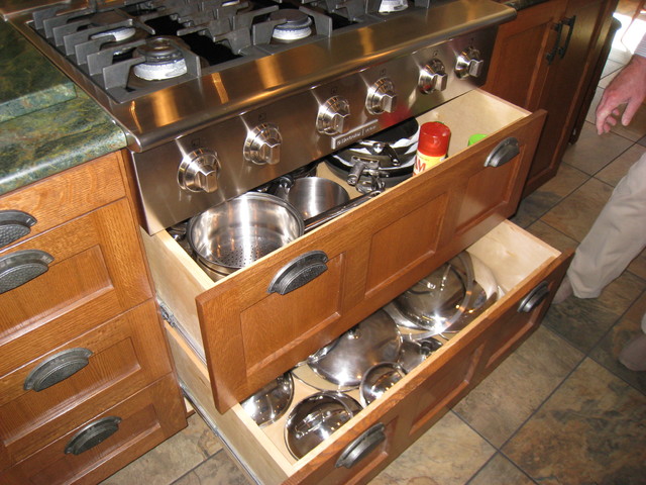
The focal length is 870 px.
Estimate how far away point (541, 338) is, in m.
2.196
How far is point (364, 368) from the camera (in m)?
1.896
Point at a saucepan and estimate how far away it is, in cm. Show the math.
Location: (250, 229)
Edges: (190, 248), (378, 193)
Span in the image = √((378 − 190)² + (248 − 193)²) = 196 px
Actual span ≈ 38.6 cm
Distance from the camera = focal length × actual span / span in the image = 870 × 38.6 / 196 = 171.3 cm
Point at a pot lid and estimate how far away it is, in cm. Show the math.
Location: (358, 351)
Edges: (318, 374), (397, 327)
Span in the image = √((397 − 318)² + (374 − 327)²) = 92 px
Actual span ≈ 20.2 cm
Distance from the camera = focal length × actual span / span in the image = 870 × 20.2 / 92 = 191.0 cm
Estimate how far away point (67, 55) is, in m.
1.484
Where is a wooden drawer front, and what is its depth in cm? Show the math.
Location: (355, 264)
Edges: (207, 361), (540, 124)
Span in the image = √((540 − 207)² + (361 − 124)²) = 409 px
Actual span ≈ 74.2 cm
Distance from the camera = focal length × actual span / span in the image = 870 × 74.2 / 409 = 157.8 cm
